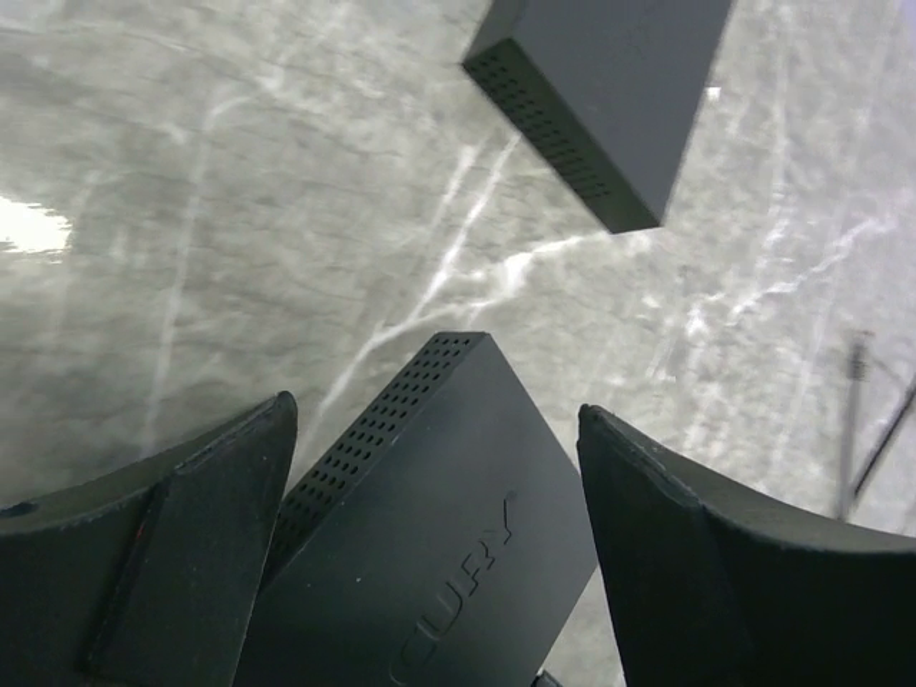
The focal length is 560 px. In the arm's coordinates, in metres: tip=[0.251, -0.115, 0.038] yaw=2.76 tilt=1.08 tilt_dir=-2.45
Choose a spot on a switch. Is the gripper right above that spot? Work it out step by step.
Switch: at (430, 544)
Spot straight below the gripper: (430, 413)
Offset right in the image ≈ 0.000 m
Offset up in the image ≈ -0.035 m
Image right, in the arm's axes = (cos(yaw), sin(yaw)) = (cos(2.76), sin(2.76)) = (-0.928, 0.372)
Image up, in the arm's axes = (-sin(yaw), cos(yaw)) = (-0.372, -0.928)
Move = offset right * image right + offset up * image up = 0.000 * (-0.928, 0.372) + (-0.035) * (-0.372, -0.928) = (0.013, 0.032) m
Goal = tip + move = (0.251, -0.115) + (0.013, 0.032) = (0.264, -0.083) m
Length of the move = sqrt(0.013^2 + 0.032^2) = 0.035 m
Lined up (within 0.02 m)? 0.035 >= 0.02, so no
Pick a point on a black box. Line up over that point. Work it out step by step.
Black box: at (601, 100)
Spot straight below the gripper: (430, 413)
Offset right in the image ≈ 0.075 m
Offset up in the image ≈ 0.106 m
Image right, in the arm's axes = (cos(yaw), sin(yaw)) = (cos(2.76), sin(2.76)) = (-0.928, 0.372)
Image up, in the arm's axes = (-sin(yaw), cos(yaw)) = (-0.372, -0.928)
Move = offset right * image right + offset up * image up = 0.075 * (-0.928, 0.372) + 0.106 * (-0.372, -0.928) = (-0.109, -0.070) m
Goal = tip + move = (0.251, -0.115) + (-0.109, -0.070) = (0.142, -0.185) m
Length of the move = sqrt((-0.109)^2 + (-0.070)^2) = 0.130 m
Lined up to begin with (within 0.02 m)? 0.130 >= 0.02, so no
